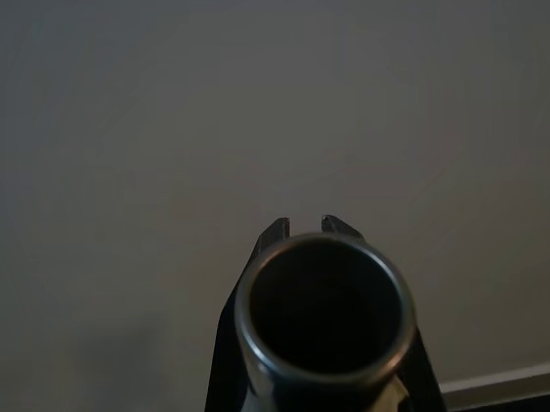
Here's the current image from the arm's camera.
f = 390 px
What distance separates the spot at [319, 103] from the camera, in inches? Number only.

13.2

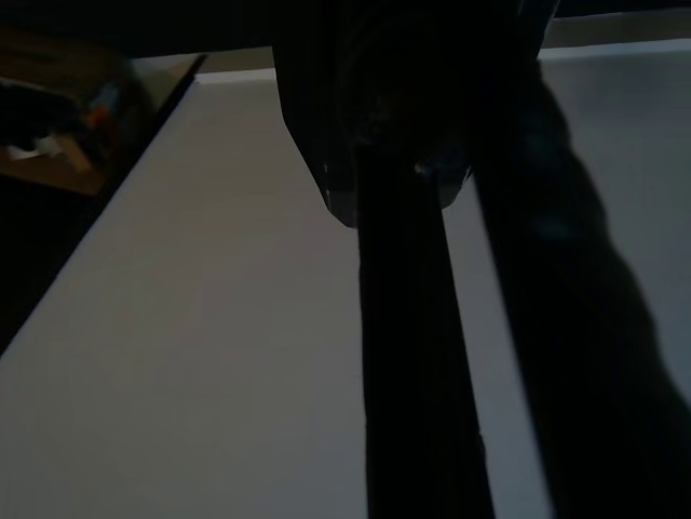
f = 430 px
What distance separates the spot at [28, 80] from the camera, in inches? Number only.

29.8

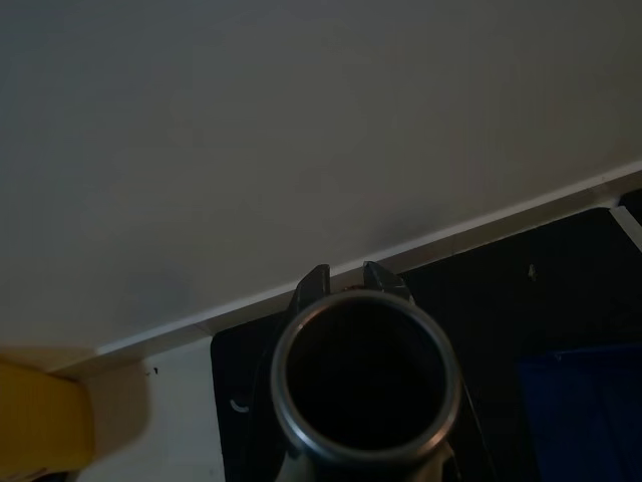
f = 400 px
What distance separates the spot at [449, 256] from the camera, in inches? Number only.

29.7

